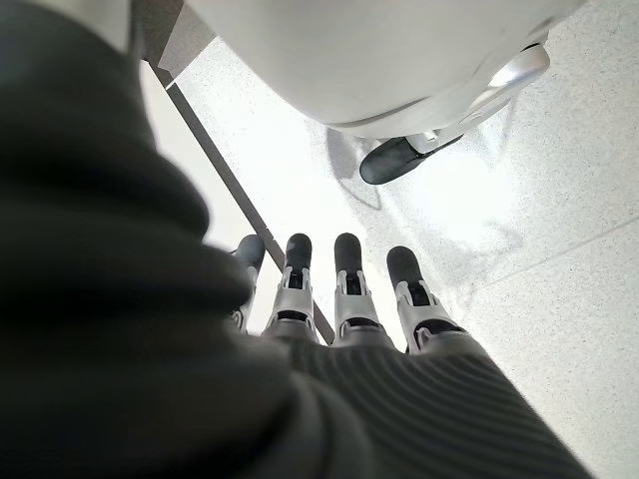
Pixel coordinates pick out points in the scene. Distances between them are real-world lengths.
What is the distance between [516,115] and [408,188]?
18.2 cm

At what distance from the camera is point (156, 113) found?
49.0cm

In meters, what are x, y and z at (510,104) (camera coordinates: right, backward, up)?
(0.329, -0.446, 0.210)

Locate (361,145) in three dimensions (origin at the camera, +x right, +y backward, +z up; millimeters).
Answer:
(119, -513, 168)

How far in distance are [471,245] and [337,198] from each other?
237 mm

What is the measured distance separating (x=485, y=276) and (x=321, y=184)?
32.0cm

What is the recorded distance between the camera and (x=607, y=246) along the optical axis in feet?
1.42

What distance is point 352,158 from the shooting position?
0.52 meters

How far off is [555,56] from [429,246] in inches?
12.74

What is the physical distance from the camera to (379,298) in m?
0.56

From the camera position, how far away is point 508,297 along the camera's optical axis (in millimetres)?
488

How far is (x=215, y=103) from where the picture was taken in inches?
22.84

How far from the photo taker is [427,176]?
494 millimetres

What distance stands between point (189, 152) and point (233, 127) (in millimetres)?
116

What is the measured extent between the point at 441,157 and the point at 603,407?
488 mm

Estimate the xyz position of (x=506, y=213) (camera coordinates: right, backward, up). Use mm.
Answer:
(338, -469, 47)

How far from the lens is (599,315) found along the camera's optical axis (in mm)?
449

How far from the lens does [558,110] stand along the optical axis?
42.6cm
